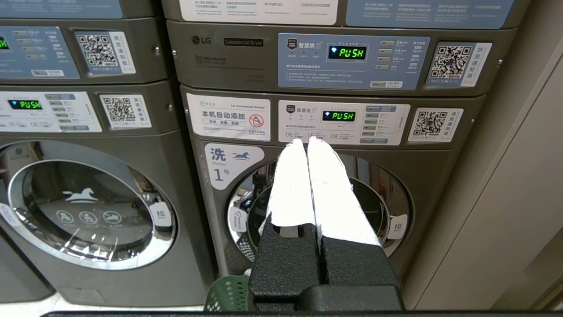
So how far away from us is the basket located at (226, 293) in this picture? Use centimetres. 102.9 cm
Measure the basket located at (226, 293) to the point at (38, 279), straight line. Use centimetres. 81.5 cm
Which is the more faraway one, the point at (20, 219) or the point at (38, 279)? The point at (38, 279)
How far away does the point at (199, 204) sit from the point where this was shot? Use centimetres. 90.5 cm
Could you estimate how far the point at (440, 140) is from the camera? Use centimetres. 66.4 cm
